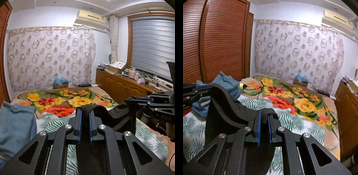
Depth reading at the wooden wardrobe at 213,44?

66.5 centimeters.

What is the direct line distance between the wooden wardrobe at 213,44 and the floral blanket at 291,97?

114.8 centimeters.

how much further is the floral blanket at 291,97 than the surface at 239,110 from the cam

93.5 centimeters.

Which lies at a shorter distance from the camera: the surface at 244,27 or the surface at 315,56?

The surface at 244,27.

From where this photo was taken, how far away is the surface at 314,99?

109.1 centimeters.

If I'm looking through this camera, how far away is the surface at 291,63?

187.8 centimeters.

